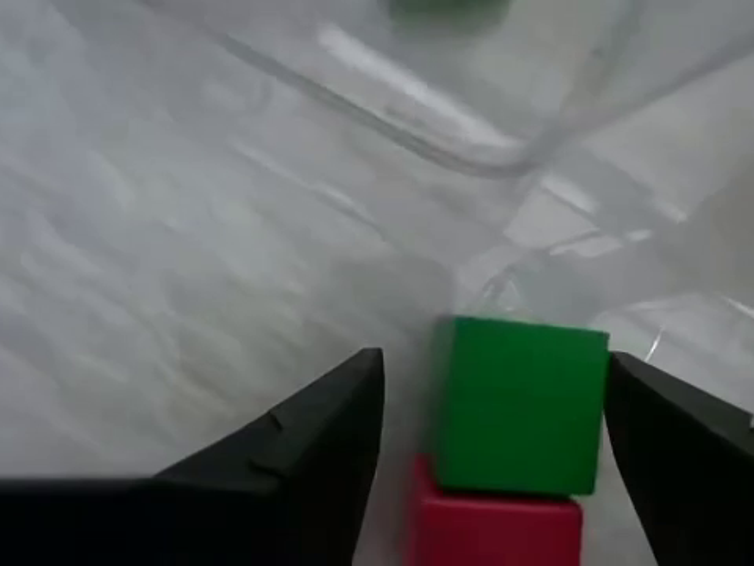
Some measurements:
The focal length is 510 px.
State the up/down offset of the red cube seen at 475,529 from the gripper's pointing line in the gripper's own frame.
down 0.017 meters

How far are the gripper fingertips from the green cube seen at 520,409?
0.016 meters

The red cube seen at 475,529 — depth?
0.090 meters

